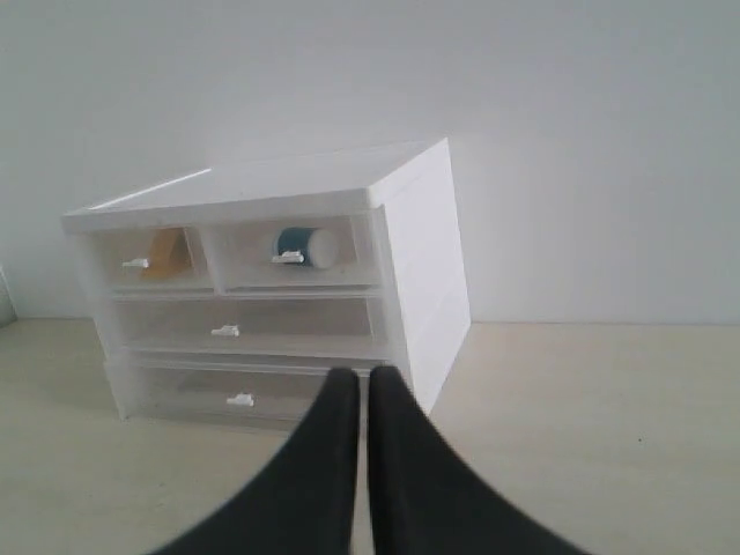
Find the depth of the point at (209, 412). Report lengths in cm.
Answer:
From the lens, the point at (209, 412) is about 62.7 cm away.
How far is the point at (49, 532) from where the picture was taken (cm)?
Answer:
Relative to the camera, the point at (49, 532) sits at a depth of 49.5 cm.
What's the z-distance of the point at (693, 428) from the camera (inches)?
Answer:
The distance from the camera to the point at (693, 428) is 19.3 in.
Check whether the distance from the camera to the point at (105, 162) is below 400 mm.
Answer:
no
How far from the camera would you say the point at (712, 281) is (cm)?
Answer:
The point at (712, 281) sits 63.5 cm from the camera.
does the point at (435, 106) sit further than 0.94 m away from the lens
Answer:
no
